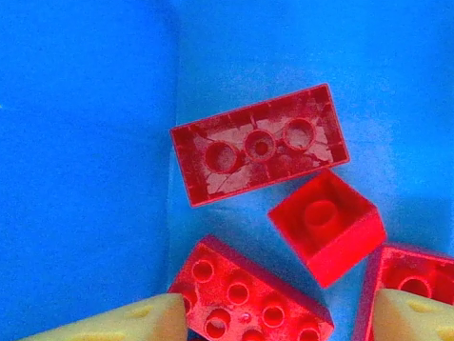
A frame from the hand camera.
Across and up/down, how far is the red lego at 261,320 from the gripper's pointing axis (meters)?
left: 0.007m; down: 0.039m

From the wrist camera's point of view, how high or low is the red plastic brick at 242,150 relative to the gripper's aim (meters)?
up: 0.016m

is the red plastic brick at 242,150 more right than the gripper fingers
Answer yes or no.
no

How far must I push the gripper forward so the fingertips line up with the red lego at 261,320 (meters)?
0.033m

